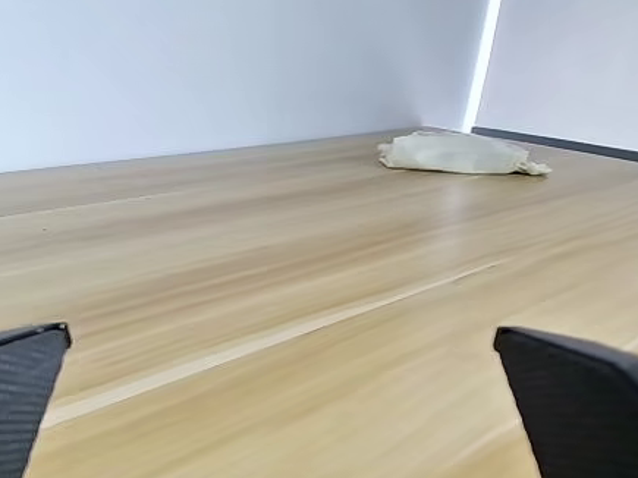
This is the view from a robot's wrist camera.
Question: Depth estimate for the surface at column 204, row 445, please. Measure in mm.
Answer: 198 millimetres.

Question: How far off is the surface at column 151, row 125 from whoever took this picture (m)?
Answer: 0.629 metres.

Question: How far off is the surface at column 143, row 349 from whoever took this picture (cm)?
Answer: 25.7 centimetres.

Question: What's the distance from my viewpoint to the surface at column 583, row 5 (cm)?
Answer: 81.3 centimetres.

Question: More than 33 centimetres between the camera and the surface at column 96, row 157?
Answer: Yes.

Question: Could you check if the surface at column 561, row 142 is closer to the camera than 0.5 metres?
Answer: No.

